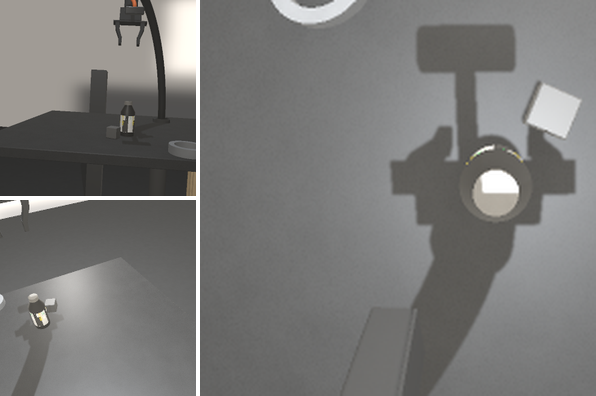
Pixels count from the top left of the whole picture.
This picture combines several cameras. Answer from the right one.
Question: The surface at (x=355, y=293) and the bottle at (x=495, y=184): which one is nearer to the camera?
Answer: bottle at (x=495, y=184)

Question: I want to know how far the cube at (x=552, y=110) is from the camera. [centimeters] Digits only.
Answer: 36.9

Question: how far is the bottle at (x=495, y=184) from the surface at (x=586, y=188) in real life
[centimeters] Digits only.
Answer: 15.5

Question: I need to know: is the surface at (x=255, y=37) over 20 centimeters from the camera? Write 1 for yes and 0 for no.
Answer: 1

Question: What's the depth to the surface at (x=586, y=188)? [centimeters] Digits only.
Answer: 40.8

